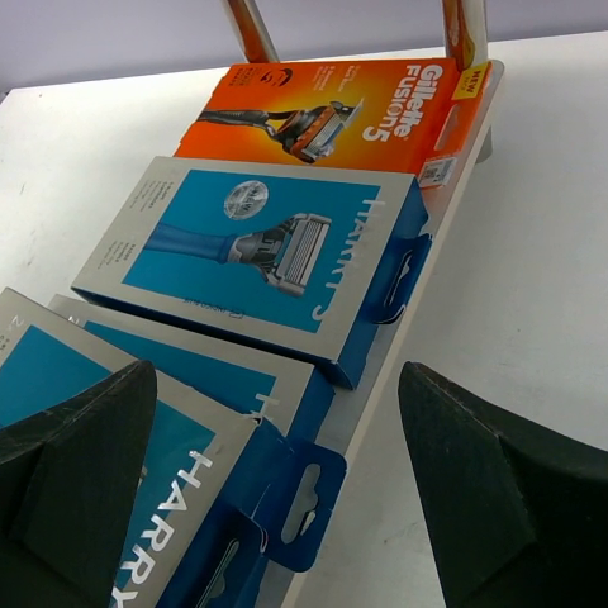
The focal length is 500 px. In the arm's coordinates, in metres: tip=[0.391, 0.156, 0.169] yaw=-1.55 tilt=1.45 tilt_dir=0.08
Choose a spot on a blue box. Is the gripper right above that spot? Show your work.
Blue box: at (286, 260)
Spot straight below the gripper: (362, 461)
Gap right in the image ~ -0.020 m
Gap up in the image ~ 0.093 m
Image right, in the arm's axes = (cos(yaw), sin(yaw)) = (cos(-1.55), sin(-1.55)) = (0.021, -1.000)
Image up, in the arm's axes = (-sin(yaw), cos(yaw)) = (1.000, 0.021)
Move = gap right * image right + gap up * image up = -0.020 * (0.021, -1.000) + 0.093 * (1.000, 0.021) = (0.093, 0.022) m
New position = tip + move = (0.391, 0.156) + (0.093, 0.022) = (0.484, 0.178) m
Length of the move = sqrt(0.093**2 + 0.022**2) = 0.096 m
Lined up (within 0.02 m)? 0.096 >= 0.02, so no
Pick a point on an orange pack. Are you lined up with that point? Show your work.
Orange pack: at (388, 114)
Spot straight below the gripper: (362, 461)
Gap right in the image ~ 0.042 m
Gap up in the image ~ 0.192 m
Image right, in the arm's axes = (cos(yaw), sin(yaw)) = (cos(-1.55), sin(-1.55)) = (0.021, -1.000)
Image up, in the arm's axes = (-sin(yaw), cos(yaw)) = (1.000, 0.021)
Move = gap right * image right + gap up * image up = 0.042 * (0.021, -1.000) + 0.192 * (1.000, 0.021) = (0.193, -0.038) m
New position = tip + move = (0.391, 0.156) + (0.193, -0.038) = (0.584, 0.118) m
Length of the move = sqrt(0.193**2 + (-0.038)**2) = 0.197 m
Lined up (within 0.02 m)? 0.197 >= 0.02, so no
